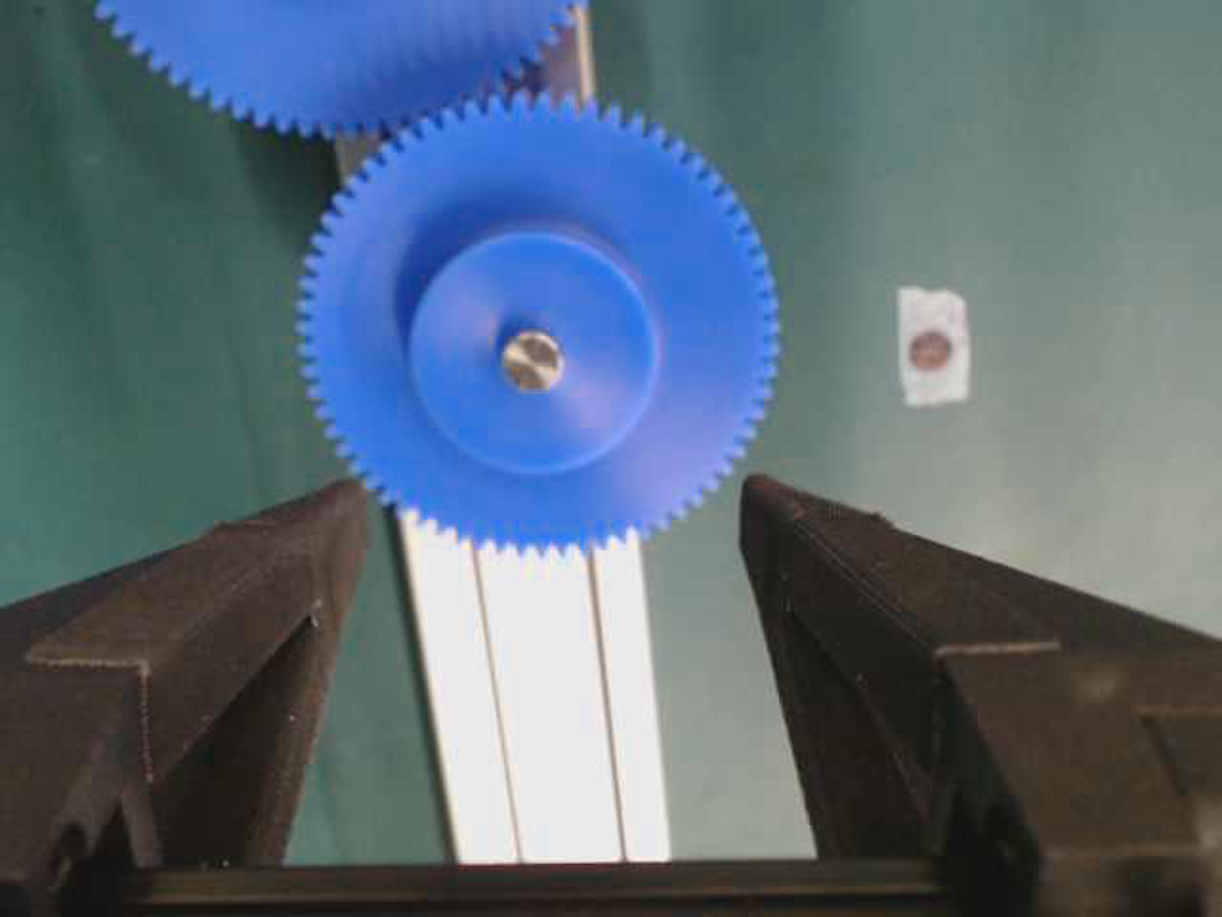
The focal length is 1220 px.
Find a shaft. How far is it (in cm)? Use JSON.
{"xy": [531, 362], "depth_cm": 21.1}
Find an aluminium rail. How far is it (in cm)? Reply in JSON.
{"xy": [545, 726], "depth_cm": 36.6}
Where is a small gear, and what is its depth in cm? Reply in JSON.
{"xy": [539, 321], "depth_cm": 21.2}
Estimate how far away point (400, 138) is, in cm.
22.0
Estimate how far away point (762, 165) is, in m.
0.321
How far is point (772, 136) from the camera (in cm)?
31.8
